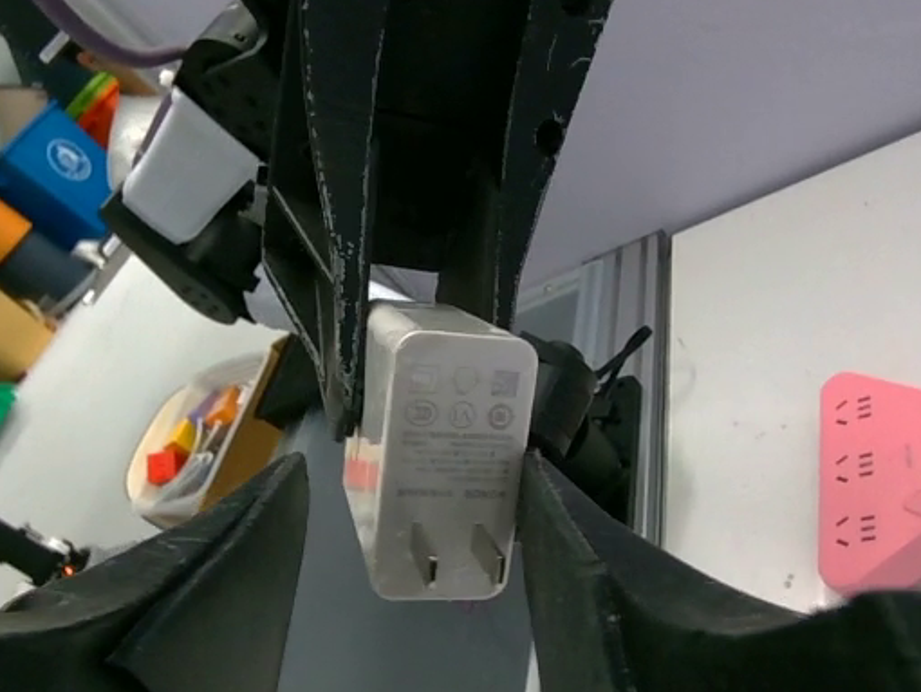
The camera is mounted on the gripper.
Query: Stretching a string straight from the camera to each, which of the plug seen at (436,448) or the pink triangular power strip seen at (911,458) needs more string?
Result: the pink triangular power strip
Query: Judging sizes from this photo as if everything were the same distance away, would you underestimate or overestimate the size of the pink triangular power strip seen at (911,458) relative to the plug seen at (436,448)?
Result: underestimate
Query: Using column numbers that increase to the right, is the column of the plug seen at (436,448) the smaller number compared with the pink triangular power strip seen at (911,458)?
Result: yes
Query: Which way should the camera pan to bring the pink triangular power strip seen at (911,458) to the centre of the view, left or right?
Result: right
